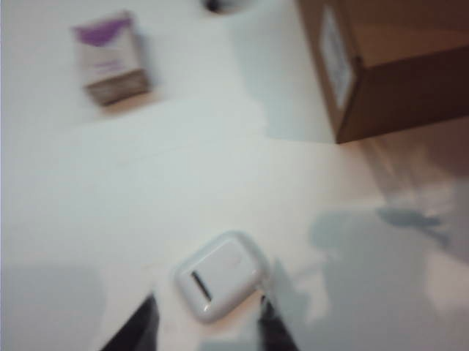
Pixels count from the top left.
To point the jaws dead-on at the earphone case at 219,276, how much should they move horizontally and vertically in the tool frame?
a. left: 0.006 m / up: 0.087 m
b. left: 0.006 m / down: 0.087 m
b
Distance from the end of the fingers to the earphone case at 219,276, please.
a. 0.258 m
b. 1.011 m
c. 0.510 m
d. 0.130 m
d
